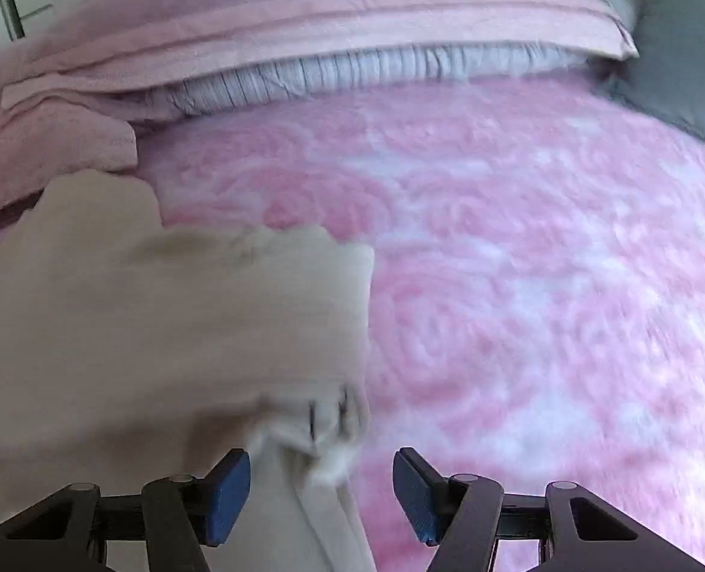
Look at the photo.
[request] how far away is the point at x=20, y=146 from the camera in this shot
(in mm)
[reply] 291 mm
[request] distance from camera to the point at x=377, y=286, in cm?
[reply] 24.9 cm
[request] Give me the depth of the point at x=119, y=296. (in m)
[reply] 0.233 m
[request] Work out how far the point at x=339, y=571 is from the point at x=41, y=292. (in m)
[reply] 0.244 m
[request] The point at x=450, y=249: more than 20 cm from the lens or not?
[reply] Yes
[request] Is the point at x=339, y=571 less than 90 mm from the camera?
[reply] No
